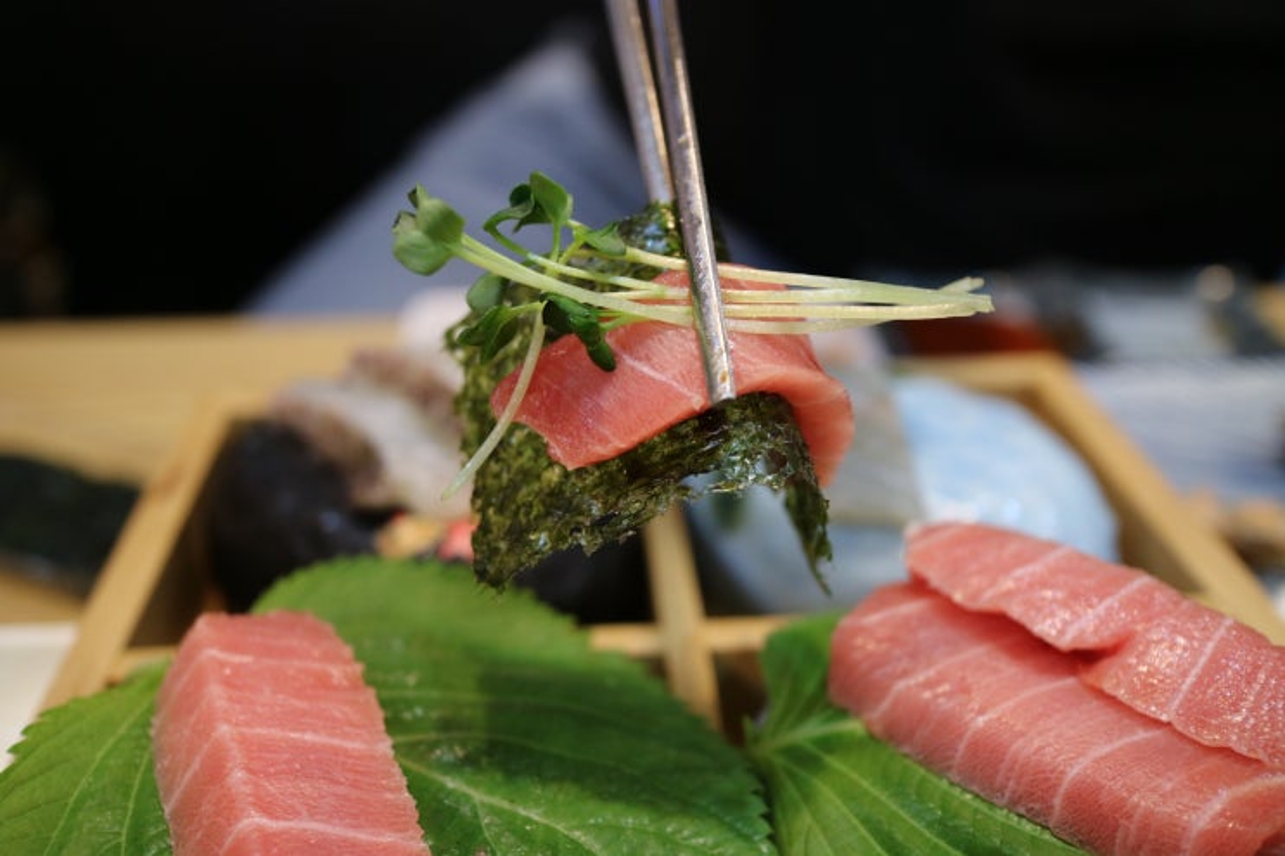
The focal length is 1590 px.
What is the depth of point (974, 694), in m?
0.240
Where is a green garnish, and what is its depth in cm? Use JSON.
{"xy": [585, 313], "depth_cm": 21.7}
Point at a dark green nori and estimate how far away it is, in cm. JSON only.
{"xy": [633, 478], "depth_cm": 21.8}
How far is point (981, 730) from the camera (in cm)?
23.5
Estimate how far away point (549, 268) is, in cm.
22.1
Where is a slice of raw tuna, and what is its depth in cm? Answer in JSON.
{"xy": [671, 391], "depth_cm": 21.7}
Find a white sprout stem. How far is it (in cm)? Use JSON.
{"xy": [505, 412], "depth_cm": 22.0}
